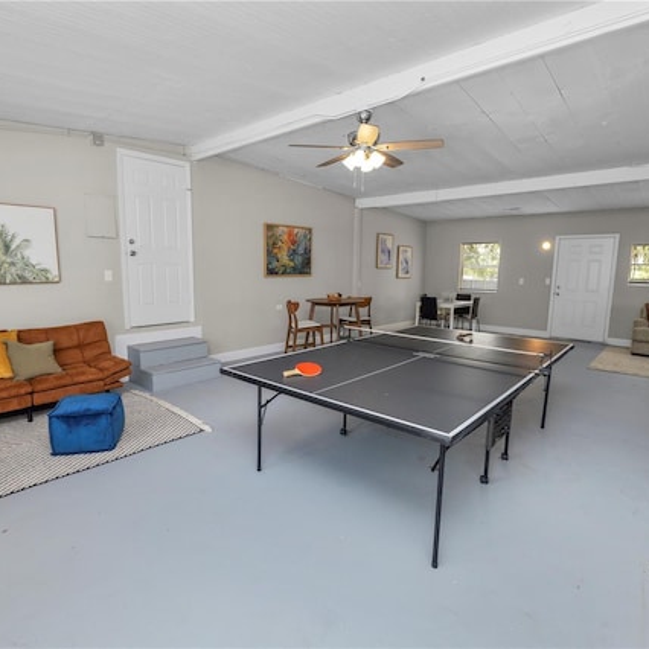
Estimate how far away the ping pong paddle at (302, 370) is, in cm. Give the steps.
Opposite edges: (283, 371), (322, 370)
Real span ≈ 24.5 cm
Apparent span = sqrt((322 - 283)^2 + (371 - 370)^2) = 39 px
Focal length ≈ 400 px
Depth = focal length * real span / apparent span = 400 * 24.5 / 39 = 251.3 cm
